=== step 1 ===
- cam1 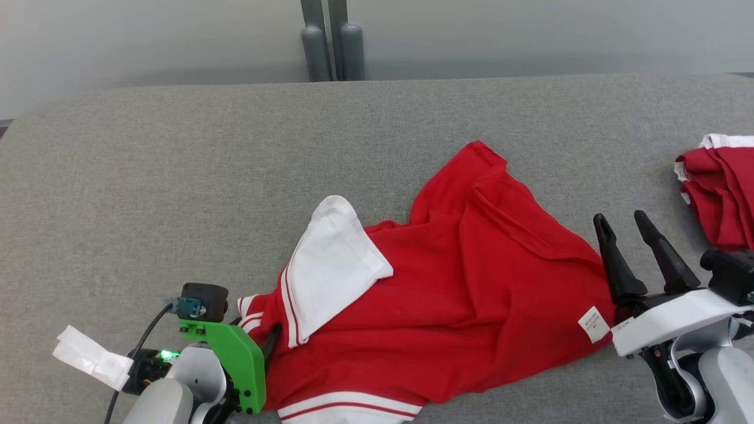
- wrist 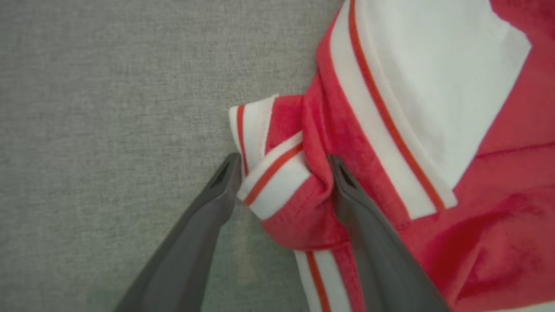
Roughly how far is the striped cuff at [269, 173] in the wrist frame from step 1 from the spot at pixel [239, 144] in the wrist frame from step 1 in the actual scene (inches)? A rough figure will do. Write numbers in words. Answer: one inch
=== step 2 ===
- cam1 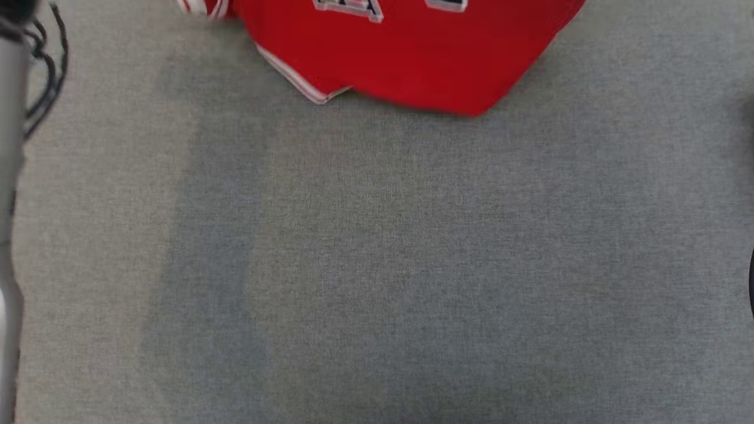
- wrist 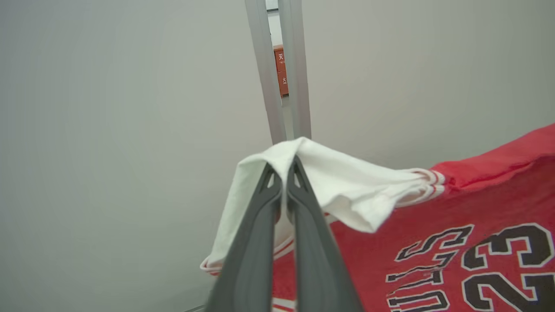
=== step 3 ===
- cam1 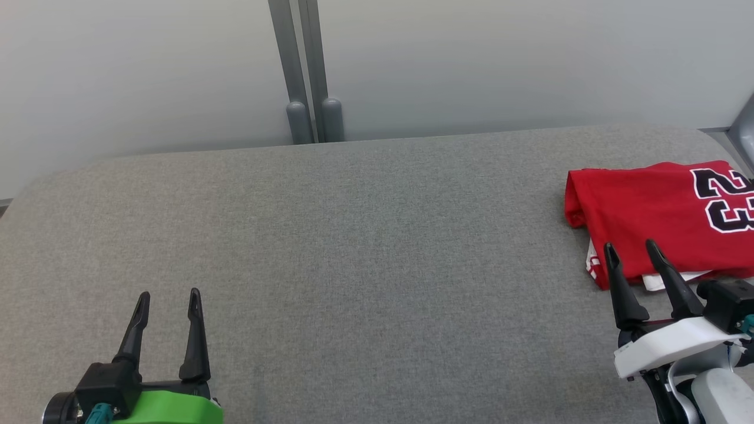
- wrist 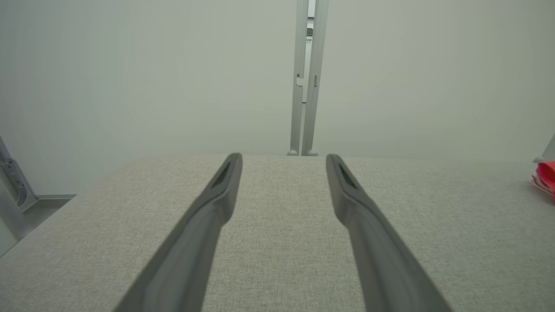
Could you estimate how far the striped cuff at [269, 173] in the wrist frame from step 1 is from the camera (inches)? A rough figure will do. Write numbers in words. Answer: three inches
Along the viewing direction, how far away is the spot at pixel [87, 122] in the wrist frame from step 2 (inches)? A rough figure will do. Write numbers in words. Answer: fourteen inches
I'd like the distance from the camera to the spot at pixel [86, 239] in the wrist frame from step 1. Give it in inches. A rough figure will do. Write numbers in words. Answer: four inches
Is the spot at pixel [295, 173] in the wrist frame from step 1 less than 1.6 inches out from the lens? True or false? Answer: false
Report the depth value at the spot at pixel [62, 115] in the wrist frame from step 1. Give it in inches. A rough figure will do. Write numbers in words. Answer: four inches
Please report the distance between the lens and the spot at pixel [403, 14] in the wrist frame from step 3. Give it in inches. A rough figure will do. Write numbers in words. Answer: twenty-three inches
